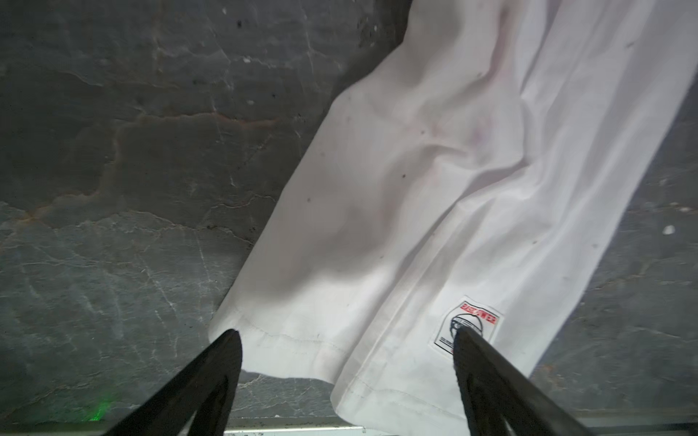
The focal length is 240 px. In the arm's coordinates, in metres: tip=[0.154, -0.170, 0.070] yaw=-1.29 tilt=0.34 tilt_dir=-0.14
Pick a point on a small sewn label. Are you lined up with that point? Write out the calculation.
Small sewn label: at (476, 315)
Where the gripper would land: (331, 281)
Offset right in the picture ≈ 0.092 m
Offset up in the picture ≈ -0.023 m
Picture right, in the arm's axes = (cos(yaw), sin(yaw)) = (cos(-1.29), sin(-1.29)) = (0.277, -0.961)
Picture up, in the arm's axes = (-sin(yaw), cos(yaw)) = (0.961, 0.277)
Move = offset right × picture right + offset up × picture up = 0.092 × (0.277, -0.961) + (-0.023) × (0.961, 0.277) = (0.003, -0.095) m
Goal = tip + move = (0.154, -0.170) + (0.003, -0.095) = (0.157, -0.265) m
Length of the move = √(0.003² + (-0.095)²) = 0.095 m
Lined up (within 0.02 m)? 0.095 ≥ 0.02, so no
